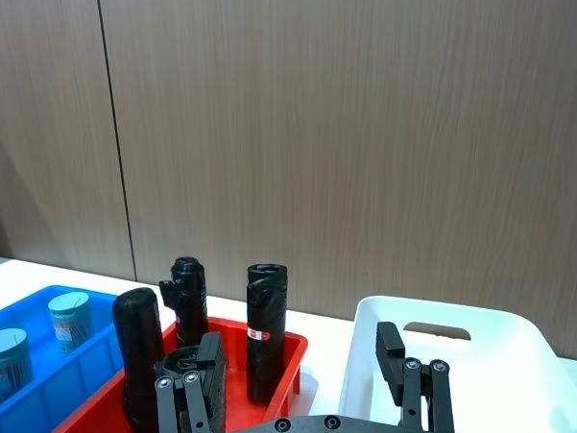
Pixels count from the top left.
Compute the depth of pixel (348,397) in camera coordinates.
Close to 40.7cm.
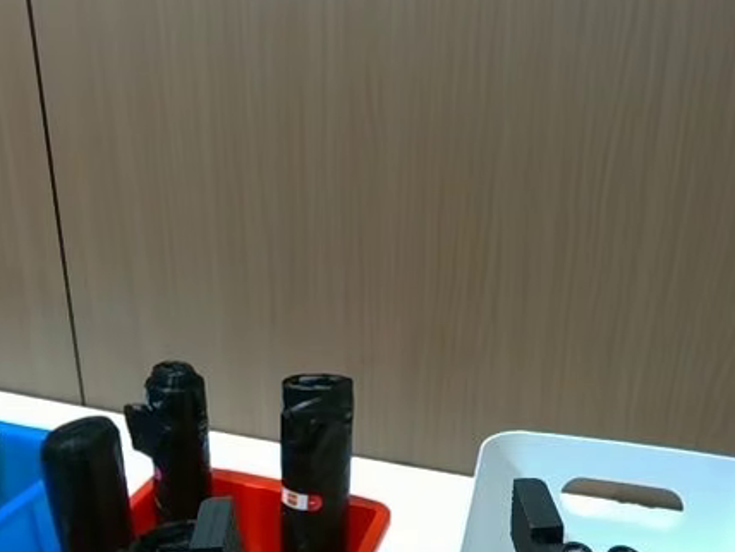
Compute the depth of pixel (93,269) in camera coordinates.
Close to 68.5cm.
